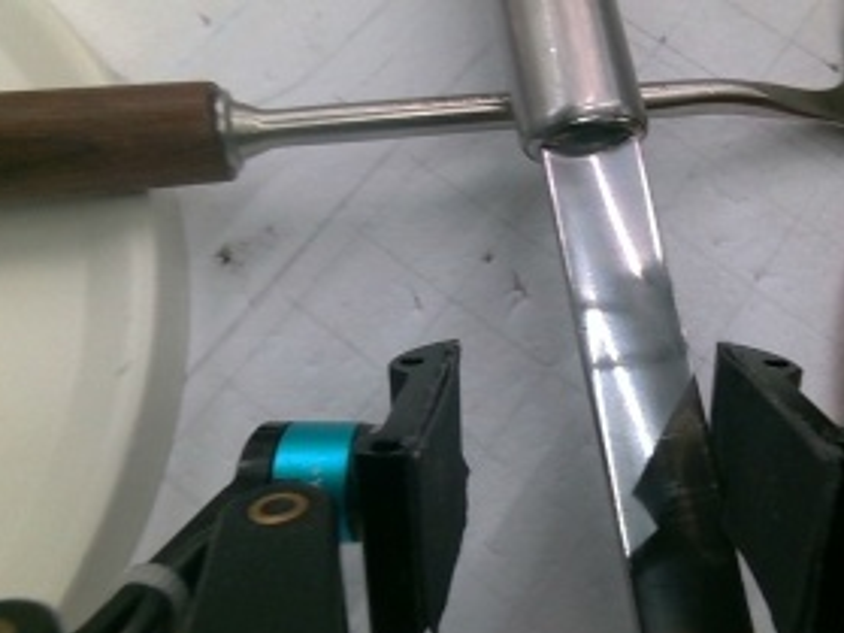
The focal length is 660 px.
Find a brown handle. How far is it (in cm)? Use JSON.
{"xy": [68, 143], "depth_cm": 10.7}
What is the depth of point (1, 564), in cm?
10.5
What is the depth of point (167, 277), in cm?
12.3
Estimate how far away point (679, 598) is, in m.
0.090
